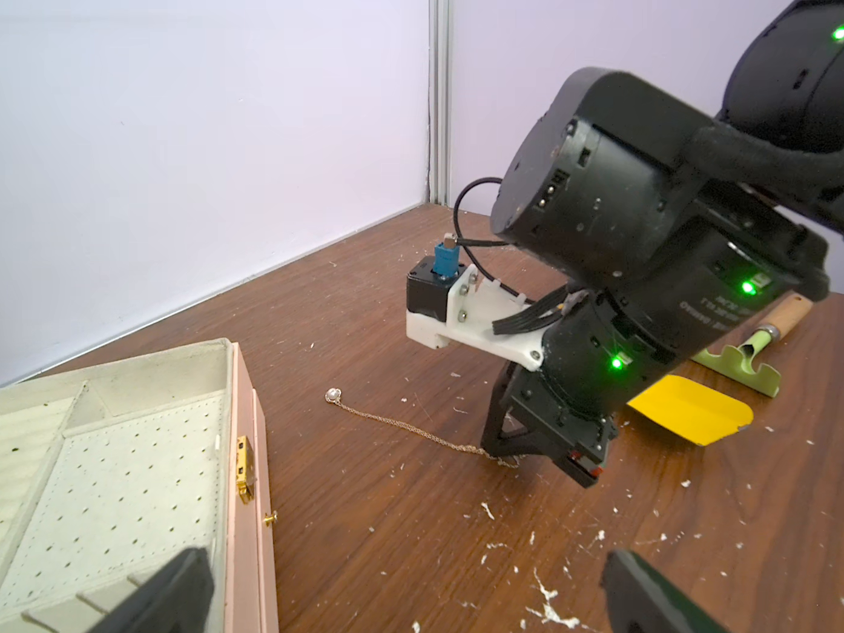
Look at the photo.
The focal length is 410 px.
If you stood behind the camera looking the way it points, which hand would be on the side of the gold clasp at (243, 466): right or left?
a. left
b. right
a. left
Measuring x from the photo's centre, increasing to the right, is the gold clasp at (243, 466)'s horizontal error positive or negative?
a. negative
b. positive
a. negative
